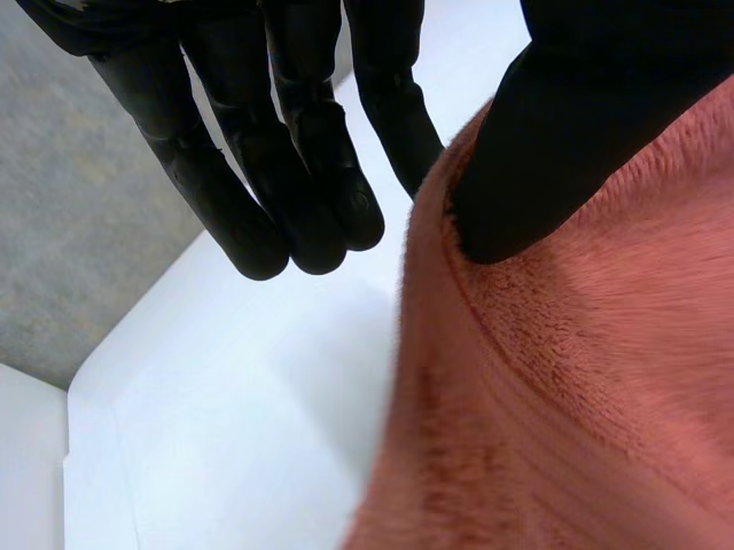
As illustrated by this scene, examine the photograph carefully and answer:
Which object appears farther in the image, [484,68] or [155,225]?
[155,225]

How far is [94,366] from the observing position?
0.58m

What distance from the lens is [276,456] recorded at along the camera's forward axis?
29.3cm

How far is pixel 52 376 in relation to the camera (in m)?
0.59

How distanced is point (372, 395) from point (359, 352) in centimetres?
3.7

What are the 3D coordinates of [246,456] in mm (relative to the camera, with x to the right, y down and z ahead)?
(-84, 123, 309)

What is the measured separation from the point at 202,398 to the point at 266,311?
91mm

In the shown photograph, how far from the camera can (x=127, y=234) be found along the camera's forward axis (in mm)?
588

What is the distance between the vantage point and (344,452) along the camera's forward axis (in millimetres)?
262

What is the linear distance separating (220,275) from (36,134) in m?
0.26

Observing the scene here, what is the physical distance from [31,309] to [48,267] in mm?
59

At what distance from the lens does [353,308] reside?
33.6 cm

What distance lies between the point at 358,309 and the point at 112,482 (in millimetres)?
269

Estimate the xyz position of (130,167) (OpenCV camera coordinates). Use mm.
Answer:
(-301, -141, 565)

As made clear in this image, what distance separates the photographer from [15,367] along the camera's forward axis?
56.6cm

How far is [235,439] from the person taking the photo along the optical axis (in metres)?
0.33

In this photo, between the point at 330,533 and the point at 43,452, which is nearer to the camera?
the point at 330,533

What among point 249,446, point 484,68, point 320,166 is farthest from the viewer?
point 484,68

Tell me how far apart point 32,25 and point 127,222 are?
0.23m

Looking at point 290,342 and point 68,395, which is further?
point 68,395

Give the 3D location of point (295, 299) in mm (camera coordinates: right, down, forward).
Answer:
(-63, 18, 389)

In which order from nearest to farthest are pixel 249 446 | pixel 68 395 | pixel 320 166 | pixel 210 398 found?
1. pixel 320 166
2. pixel 249 446
3. pixel 210 398
4. pixel 68 395

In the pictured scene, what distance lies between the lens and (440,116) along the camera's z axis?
451mm
